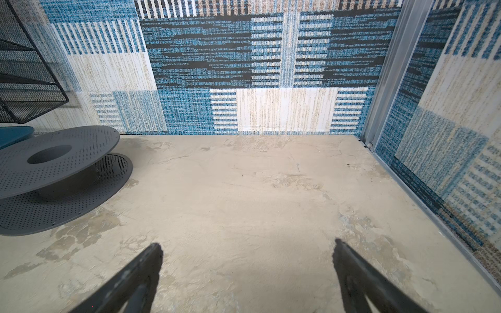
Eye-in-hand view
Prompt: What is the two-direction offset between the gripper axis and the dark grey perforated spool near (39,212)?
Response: left by 12.8 in, down by 4.5 in

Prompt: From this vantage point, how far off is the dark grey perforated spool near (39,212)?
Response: 10.9 in

